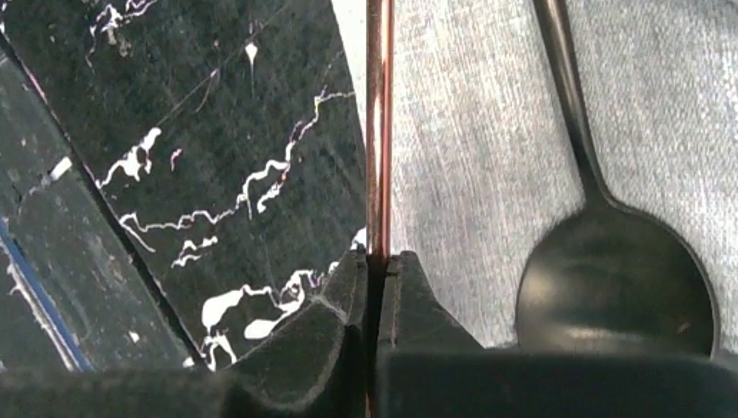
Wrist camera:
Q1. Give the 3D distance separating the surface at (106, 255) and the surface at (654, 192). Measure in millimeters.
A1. About 215 mm.

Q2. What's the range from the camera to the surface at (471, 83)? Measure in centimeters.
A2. About 16 cm.

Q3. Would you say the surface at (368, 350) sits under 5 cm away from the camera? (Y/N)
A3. N.

